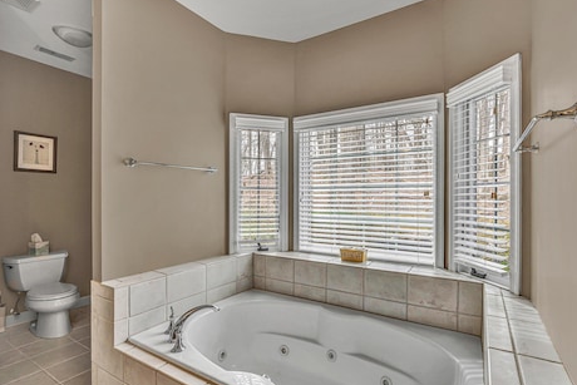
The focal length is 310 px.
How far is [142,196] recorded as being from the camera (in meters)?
2.14

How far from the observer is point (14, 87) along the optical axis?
3.22 metres

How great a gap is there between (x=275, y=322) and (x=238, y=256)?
1.99 feet

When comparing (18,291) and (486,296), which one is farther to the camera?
(18,291)

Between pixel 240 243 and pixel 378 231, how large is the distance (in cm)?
117

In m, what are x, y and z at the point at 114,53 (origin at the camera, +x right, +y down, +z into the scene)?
(-1.02, -0.83, 2.01)

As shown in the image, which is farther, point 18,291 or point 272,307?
point 18,291

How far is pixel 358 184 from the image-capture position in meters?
2.44

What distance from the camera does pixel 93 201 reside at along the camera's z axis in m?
1.96

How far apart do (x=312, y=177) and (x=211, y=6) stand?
4.96 ft

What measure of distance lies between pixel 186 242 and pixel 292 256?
0.81m

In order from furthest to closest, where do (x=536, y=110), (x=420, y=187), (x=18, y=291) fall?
(x=18, y=291) > (x=420, y=187) > (x=536, y=110)

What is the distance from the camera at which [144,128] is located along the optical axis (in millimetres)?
2147

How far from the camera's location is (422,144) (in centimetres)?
213

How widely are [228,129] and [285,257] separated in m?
1.17

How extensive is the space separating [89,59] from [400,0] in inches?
117

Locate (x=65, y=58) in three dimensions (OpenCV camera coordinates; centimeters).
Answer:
(-213, -130, 329)

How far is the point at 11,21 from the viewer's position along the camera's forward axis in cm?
266

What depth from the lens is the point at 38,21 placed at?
2.65 metres

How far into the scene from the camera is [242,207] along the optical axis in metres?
2.72

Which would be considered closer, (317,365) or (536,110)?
(536,110)

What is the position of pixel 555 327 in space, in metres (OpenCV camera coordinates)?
(0.94, 0.48, 0.98)

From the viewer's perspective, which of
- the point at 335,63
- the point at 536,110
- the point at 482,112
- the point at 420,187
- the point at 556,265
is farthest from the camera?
the point at 335,63
